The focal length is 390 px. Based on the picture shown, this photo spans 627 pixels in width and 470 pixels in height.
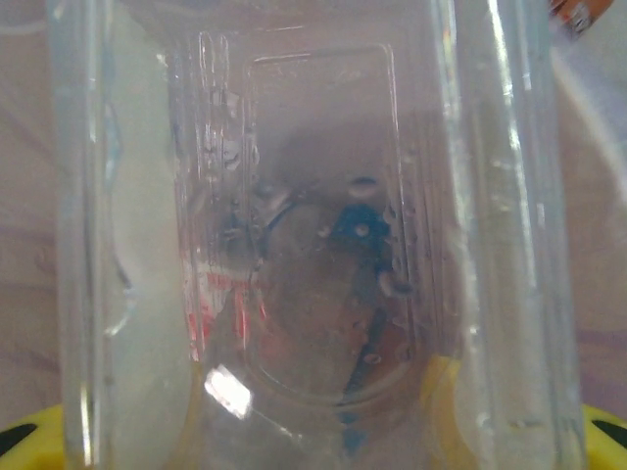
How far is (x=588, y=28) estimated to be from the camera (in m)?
0.39
